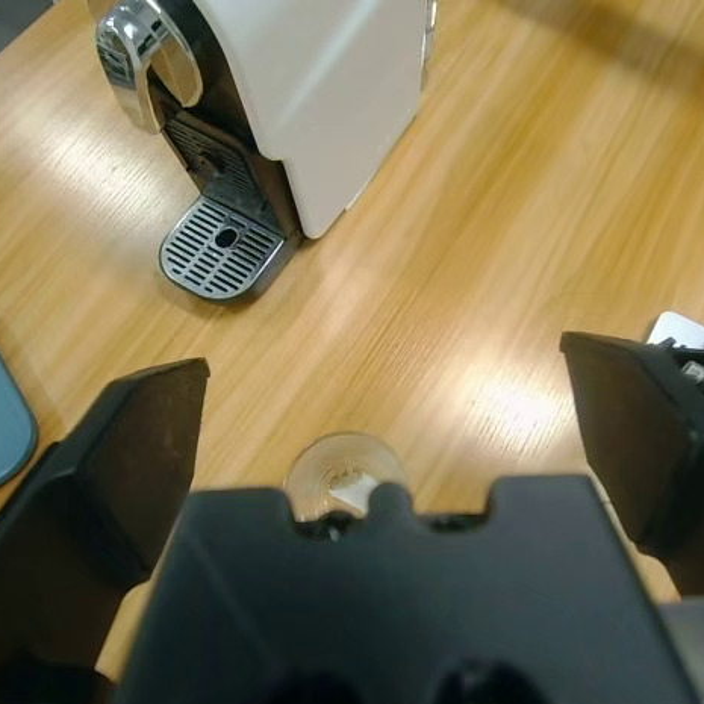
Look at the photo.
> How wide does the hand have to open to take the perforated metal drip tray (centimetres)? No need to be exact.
9cm
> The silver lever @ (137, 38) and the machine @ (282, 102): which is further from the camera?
The machine
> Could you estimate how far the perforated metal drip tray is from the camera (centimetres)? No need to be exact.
35cm
